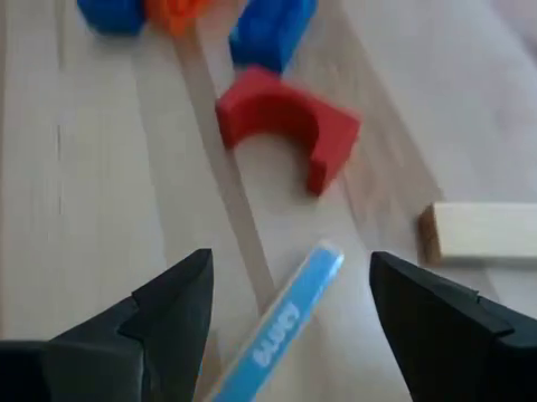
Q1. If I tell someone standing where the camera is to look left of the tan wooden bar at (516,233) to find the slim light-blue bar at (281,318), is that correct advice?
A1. yes

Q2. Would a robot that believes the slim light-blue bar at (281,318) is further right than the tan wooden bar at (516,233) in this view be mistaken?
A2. yes

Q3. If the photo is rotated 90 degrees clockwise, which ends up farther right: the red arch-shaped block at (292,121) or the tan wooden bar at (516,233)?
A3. the red arch-shaped block

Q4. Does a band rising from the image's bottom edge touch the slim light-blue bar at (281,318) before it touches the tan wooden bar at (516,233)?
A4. yes

